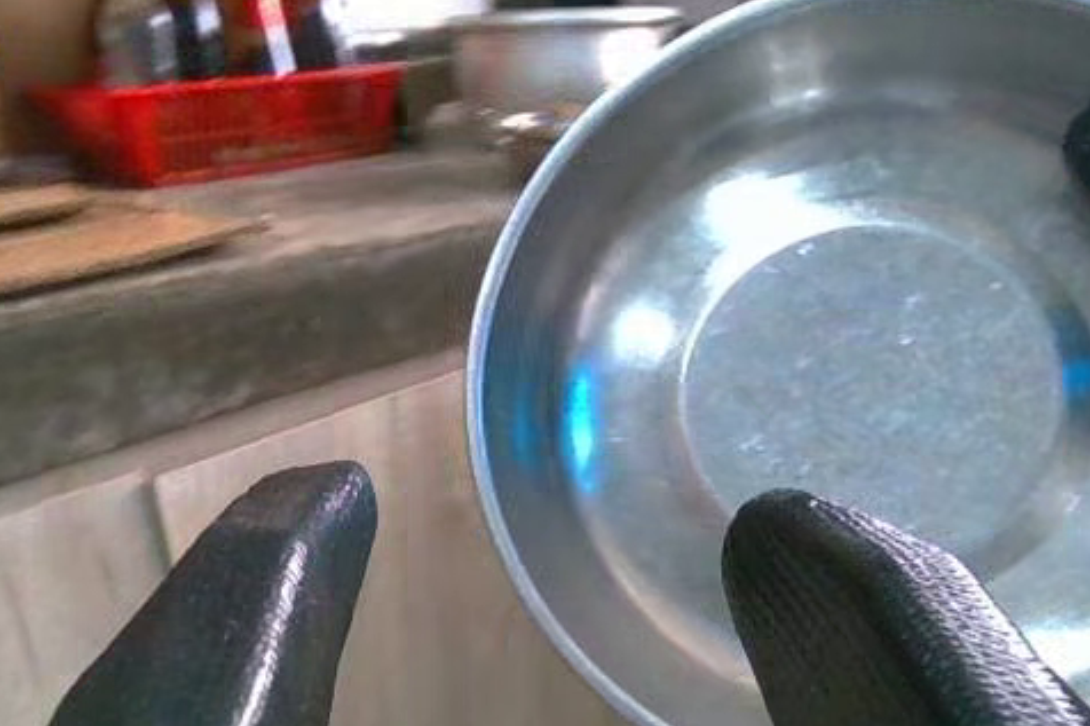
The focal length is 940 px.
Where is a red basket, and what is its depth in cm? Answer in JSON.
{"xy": [156, 133], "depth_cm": 77.0}
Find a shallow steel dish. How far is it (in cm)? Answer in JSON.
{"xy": [809, 259], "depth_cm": 19.6}
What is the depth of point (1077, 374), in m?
0.184
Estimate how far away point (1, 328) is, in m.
0.416
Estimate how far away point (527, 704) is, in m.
0.753
